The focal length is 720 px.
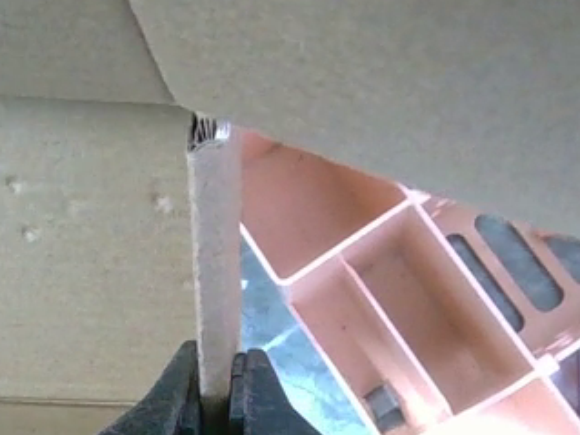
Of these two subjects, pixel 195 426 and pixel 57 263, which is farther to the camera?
pixel 57 263

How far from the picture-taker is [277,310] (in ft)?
1.19

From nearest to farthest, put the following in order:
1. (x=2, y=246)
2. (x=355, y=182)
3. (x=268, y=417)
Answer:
1. (x=268, y=417)
2. (x=2, y=246)
3. (x=355, y=182)

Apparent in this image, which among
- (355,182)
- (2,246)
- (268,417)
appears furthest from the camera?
(355,182)

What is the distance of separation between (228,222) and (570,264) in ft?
0.98

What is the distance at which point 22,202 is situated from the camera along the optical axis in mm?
151

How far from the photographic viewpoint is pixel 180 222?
15.3 centimetres

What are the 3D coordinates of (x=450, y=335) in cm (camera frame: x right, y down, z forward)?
(7.6, 5.7, 34.3)

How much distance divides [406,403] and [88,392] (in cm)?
19.7

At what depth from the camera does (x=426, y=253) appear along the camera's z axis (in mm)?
307

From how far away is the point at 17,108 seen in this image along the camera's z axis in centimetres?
14.2

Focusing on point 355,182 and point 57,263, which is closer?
point 57,263

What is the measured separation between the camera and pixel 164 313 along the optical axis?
16.2cm

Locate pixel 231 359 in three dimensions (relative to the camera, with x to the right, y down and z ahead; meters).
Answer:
(-0.009, 0.022, 0.111)

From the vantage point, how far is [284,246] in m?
0.37

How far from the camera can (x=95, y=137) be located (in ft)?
0.47

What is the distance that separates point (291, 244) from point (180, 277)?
0.21 meters

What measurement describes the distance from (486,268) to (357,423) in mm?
100

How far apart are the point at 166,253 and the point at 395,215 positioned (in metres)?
0.15

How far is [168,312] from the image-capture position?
162mm

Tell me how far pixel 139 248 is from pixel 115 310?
1.8 centimetres

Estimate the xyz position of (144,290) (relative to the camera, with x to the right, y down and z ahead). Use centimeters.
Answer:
(-3.3, 1.6, 16.0)
